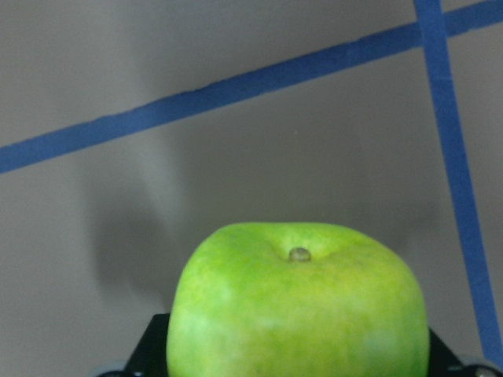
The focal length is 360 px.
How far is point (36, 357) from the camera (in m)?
0.163
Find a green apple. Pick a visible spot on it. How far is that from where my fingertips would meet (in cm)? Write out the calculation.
Where the fingertips would meet: at (281, 320), depth ≈ 16.0 cm
Green apple: at (278, 298), depth ≈ 10.6 cm
Ahead = object depth - fingertip depth = 10.6 - 16.0 = -5.4 cm
Right of the fingertips ≈ -0.5 cm
Down from the fingertips ≈ -2.6 cm
Distance = √(ahead² + right² + down²) = √((-5.4)² + (-0.5)² + (-2.6)²) = 6.0 cm
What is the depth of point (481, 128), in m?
0.156
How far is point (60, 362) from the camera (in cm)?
16.4
